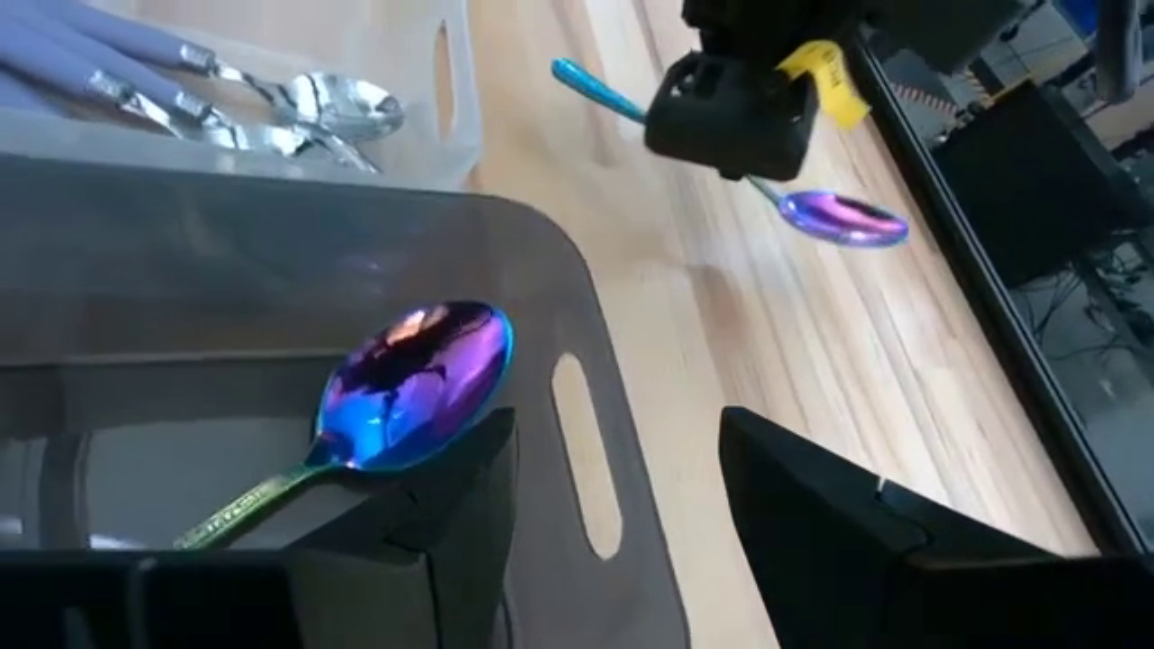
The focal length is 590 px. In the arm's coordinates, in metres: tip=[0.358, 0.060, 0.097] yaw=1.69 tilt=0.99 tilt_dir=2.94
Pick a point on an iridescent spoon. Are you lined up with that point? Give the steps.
Iridescent spoon: at (410, 388)
Going straight down, the gripper lands at: (461, 543)
Offset right in the image ≈ -0.030 m
Offset up in the image ≈ 0.034 m
Image right, in the arm's axes = (cos(yaw), sin(yaw)) = (cos(1.69), sin(1.69)) = (-0.119, 0.993)
Image up, in the arm's axes = (-sin(yaw), cos(yaw)) = (-0.993, -0.119)
Move = offset right · image right + offset up · image up = -0.030 · (-0.119, 0.993) + 0.034 · (-0.993, -0.119) = (-0.030, -0.034) m
Target = tip + move = (0.358, 0.060) + (-0.030, -0.034) = (0.328, 0.026) m
Length of the move = √((-0.030)² + (-0.034)²) = 0.045 m
Lined up (within 0.02 m)? 0.045 ≥ 0.02, so no
